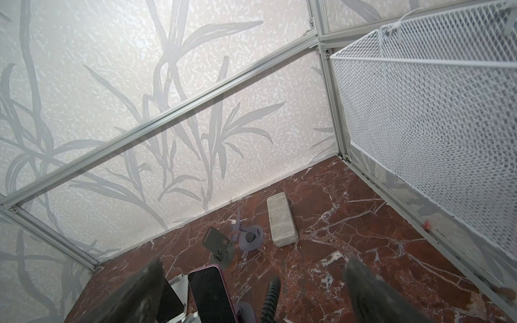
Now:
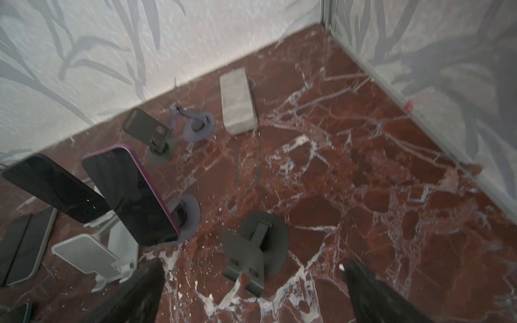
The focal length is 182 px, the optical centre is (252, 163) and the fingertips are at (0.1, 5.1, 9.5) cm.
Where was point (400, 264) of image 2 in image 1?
out of view
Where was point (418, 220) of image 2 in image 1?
out of view
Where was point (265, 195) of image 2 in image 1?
[311, 307]
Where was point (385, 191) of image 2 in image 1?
[419, 312]
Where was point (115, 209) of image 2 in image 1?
[199, 314]
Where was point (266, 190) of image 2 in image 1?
[312, 303]
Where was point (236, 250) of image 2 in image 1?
out of view
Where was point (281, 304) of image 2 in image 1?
out of view
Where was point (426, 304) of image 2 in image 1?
out of view
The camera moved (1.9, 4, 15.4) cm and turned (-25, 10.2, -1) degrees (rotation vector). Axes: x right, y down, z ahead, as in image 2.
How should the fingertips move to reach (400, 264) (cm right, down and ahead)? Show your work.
In image 1: out of view, so can't triangulate
Depth ≈ 22.0 cm
Right of the camera ≈ 18.0 cm
Down from the camera ≈ 11.5 cm
From the fingertips = (right, down, depth) - fingertips = (18.0, 11.5, 22.0) - (0.1, 5.1, 9.5) = (17.9, 6.4, 12.5) cm
Between the fingers? no
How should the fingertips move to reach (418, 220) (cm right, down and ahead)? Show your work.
In image 1: out of view, so can't triangulate
Depth ≈ 23.5 cm
Right of the camera ≈ 21.6 cm
Down from the camera ≈ 6.9 cm
From the fingertips = (right, down, depth) - fingertips = (21.6, 6.9, 23.5) - (0.1, 5.1, 9.5) = (21.5, 1.8, 14.0) cm
Between the fingers? no
